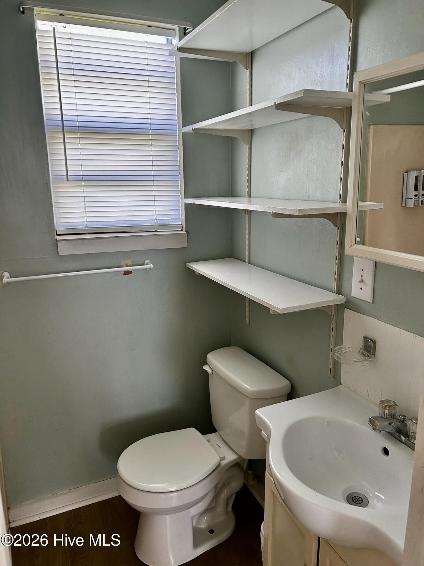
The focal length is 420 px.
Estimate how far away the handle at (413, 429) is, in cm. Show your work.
Edges: (413, 416), (412, 442)
Real size ≈ 6.8 cm
Apparent size = √((413 − 412)² + (442 − 416)²) = 26 px
Depth = focal length × real size / apparent size = 420 × 6.8 / 26 = 109.8 cm
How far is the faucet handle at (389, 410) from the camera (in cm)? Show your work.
Edges: (378, 408), (398, 408)
Real size ≈ 5.7 cm
Apparent size = 398 − 378 = 20 px
Depth = focal length × real size / apparent size = 420 × 5.7 / 20 = 119.7 cm
